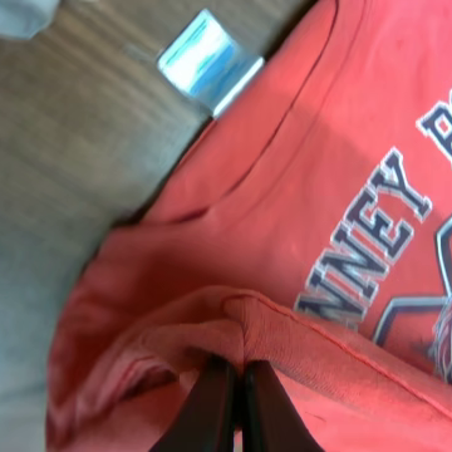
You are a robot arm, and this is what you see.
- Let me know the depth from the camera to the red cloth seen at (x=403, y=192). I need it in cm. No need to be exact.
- The depth is 23 centimeters.
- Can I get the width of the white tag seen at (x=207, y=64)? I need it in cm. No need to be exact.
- Approximately 4 centimeters.
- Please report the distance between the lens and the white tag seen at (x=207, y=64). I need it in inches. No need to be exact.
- Looks like 7 inches.
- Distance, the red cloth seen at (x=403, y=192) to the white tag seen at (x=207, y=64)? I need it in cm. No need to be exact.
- That's roughly 13 centimeters.
